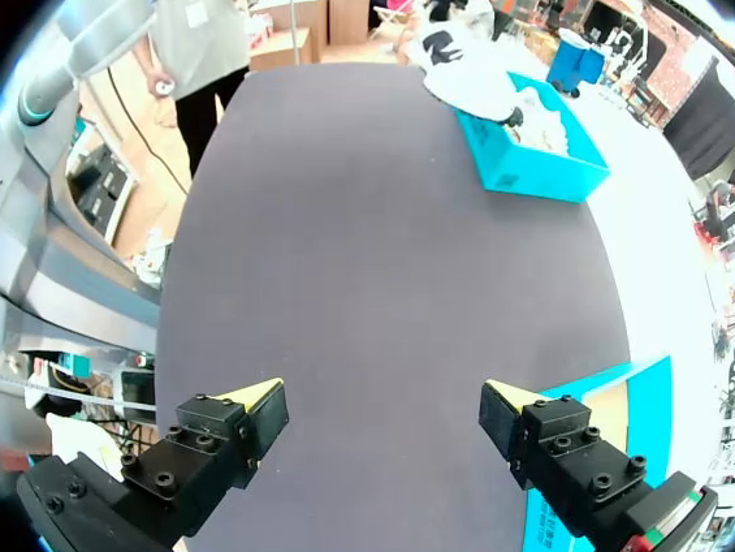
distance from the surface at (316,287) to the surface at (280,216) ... 15.7 centimetres
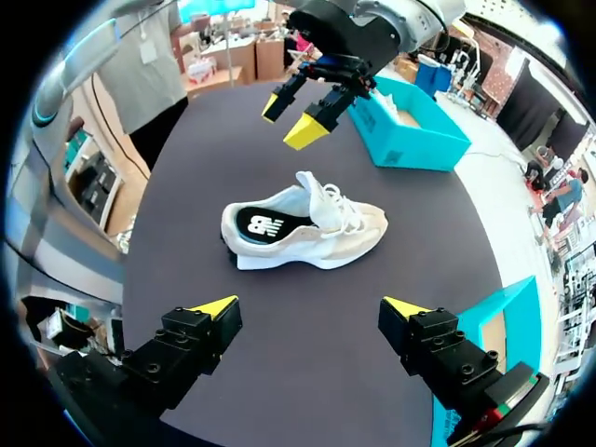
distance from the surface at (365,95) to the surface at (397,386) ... 44.9 centimetres
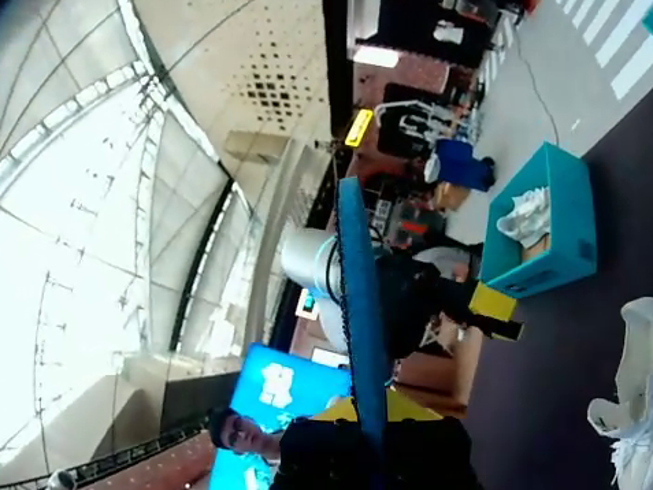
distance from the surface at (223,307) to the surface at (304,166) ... 383.8 centimetres
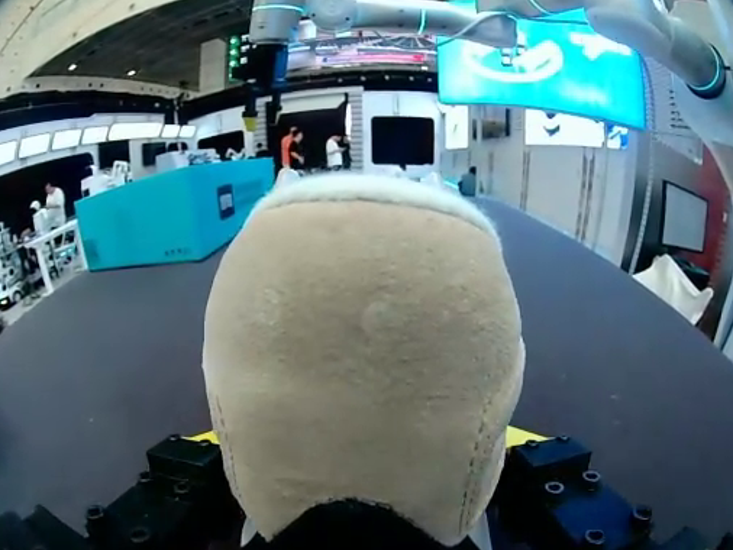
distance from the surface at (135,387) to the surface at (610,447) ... 30.0 centimetres
